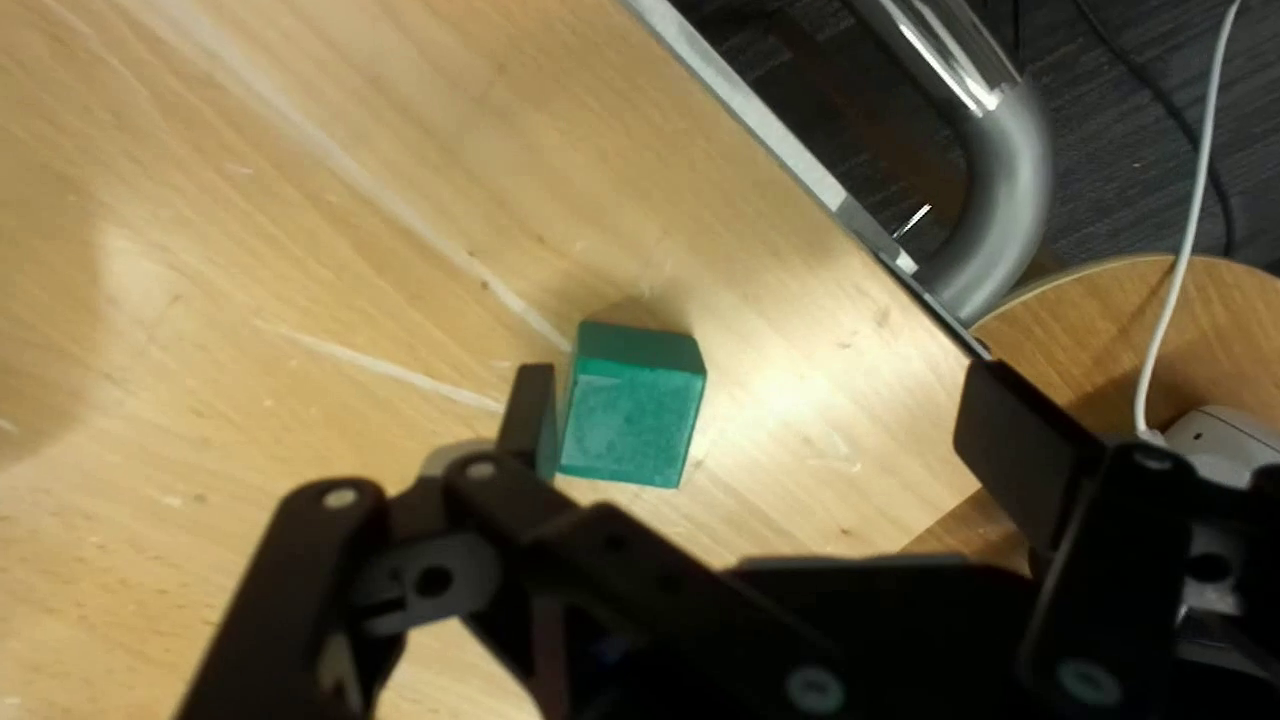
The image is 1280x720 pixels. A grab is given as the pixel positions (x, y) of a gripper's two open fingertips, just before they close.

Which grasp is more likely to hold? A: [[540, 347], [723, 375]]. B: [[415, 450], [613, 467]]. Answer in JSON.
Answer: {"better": "A", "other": "finger_hits_object"}

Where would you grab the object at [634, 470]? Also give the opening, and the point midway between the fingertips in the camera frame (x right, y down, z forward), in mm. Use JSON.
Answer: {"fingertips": [[525, 376], [725, 404]], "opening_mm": 54, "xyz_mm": [-4, 7, 196]}

